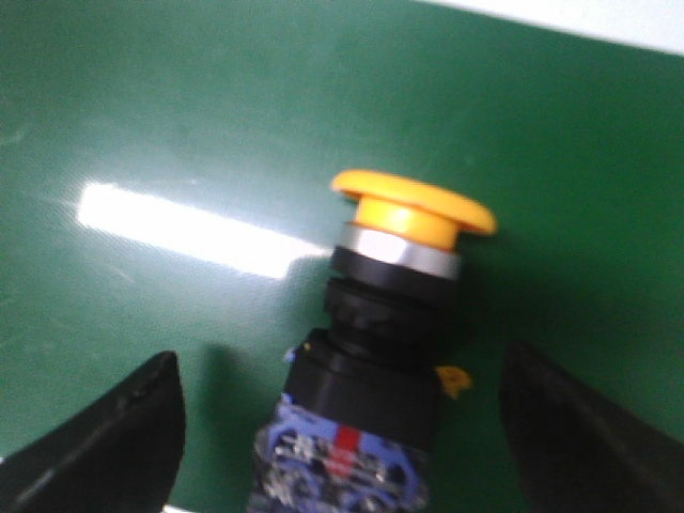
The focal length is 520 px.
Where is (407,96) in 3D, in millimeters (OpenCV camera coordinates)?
(19, -41, 148)

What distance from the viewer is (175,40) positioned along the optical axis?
0.152 meters

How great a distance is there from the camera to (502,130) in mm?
145

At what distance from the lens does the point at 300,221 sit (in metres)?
0.146

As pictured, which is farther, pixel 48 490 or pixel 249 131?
pixel 249 131

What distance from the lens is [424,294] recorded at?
0.361ft

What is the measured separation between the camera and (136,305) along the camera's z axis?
5.78 inches

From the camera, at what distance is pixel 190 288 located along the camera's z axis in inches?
5.77

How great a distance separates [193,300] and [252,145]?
0.046 meters

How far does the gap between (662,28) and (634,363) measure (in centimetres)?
9.4

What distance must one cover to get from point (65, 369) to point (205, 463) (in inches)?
1.84

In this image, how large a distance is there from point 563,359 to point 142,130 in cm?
13.2

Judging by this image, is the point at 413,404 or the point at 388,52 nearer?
the point at 413,404

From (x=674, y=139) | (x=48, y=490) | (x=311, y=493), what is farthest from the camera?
(x=674, y=139)

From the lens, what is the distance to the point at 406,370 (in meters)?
0.109

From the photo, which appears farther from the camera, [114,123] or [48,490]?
[114,123]

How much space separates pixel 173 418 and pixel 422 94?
104 mm

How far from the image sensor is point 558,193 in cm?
14.4

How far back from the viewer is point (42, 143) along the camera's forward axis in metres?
0.152

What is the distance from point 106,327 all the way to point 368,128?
0.300 ft

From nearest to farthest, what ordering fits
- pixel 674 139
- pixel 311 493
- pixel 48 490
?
pixel 48 490
pixel 311 493
pixel 674 139

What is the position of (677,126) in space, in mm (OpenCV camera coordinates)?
(91, -32, 143)

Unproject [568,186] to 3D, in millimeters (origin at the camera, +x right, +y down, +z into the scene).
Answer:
(62, -16, 144)
